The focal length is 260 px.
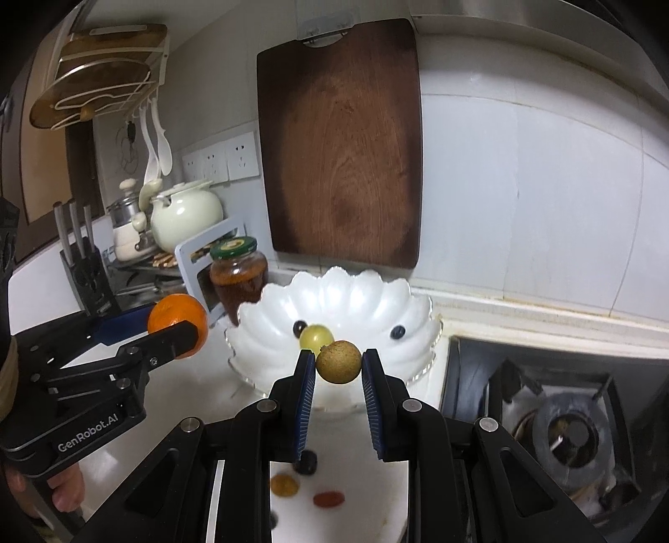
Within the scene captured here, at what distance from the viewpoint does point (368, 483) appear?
0.200 metres

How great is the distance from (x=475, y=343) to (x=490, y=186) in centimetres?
23.5

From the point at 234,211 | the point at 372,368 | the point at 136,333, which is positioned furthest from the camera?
the point at 234,211

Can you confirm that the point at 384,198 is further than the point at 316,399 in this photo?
Yes

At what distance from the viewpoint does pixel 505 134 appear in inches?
9.95

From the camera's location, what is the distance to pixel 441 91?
260 mm

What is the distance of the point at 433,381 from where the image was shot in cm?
30.8

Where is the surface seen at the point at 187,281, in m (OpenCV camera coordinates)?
(-0.251, -0.010, 0.377)

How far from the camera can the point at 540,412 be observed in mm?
182

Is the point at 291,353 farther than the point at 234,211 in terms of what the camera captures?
No

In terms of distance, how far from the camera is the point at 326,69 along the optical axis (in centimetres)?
27.8

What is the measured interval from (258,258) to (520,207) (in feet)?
1.372

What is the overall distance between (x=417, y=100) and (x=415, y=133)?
4.9 centimetres

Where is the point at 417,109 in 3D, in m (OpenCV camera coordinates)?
(0.104, -0.233, 0.267)

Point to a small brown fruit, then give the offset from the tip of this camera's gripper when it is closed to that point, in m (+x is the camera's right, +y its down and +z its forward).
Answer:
(339, 361), offset (-0.001, -0.001, -0.010)

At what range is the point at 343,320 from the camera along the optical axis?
1.402 ft

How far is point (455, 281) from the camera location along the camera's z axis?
399mm

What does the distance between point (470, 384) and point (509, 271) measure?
193mm
